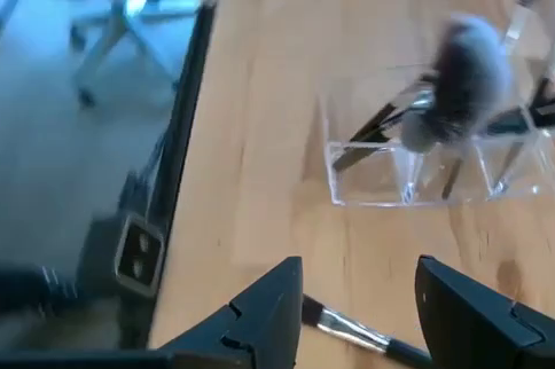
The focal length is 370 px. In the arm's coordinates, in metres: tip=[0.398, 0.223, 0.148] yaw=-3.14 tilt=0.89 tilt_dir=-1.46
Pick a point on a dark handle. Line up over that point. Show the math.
Dark handle: at (412, 356)
Going straight down, the gripper lands at: (378, 351)
Offset right in the picture ≈ 0.020 m
Offset up in the picture ≈ -0.004 m
Picture right, in the arm's axes = (cos(yaw), sin(yaw)) = (cos(-3.14), sin(-3.14)) = (-1.000, -0.002)
Picture up, in the arm's axes = (-sin(yaw), cos(yaw)) = (0.002, -1.000)
Move = offset right × picture right + offset up × picture up = 0.020 × (-1.000, -0.002) + (-0.004) × (0.002, -1.000) = (-0.020, 0.004) m
New position = tip + move = (0.398, 0.223) + (-0.020, 0.004) = (0.378, 0.227) m
Distance to move = √((-0.020)² + 0.004²) = 0.02040 m
Lined up before the move (within 0.02 m)? 0.02040 ≥ 0.02, so no
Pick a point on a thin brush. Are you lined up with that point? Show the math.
Thin brush: at (323, 319)
Going straight down, the gripper lands at: (378, 351)
Offset right in the picture ≈ -0.035 m
Offset up in the picture ≈ 0.021 m
Picture right, in the arm's axes = (cos(yaw), sin(yaw)) = (cos(-3.14), sin(-3.14)) = (-1.000, -0.002)
Picture up, in the arm's axes = (-sin(yaw), cos(yaw)) = (0.002, -1.000)
Move = offset right × picture right + offset up × picture up = -0.035 × (-1.000, -0.002) + 0.021 × (0.002, -1.000) = (0.035, -0.021) m
New position = tip + move = (0.398, 0.223) + (0.035, -0.021) = (0.433, 0.202) m
Distance to move = √(0.035² + (-0.021)²) = 0.041 m
Lined up (within 0.02 m)? 0.041 ≥ 0.02, so no
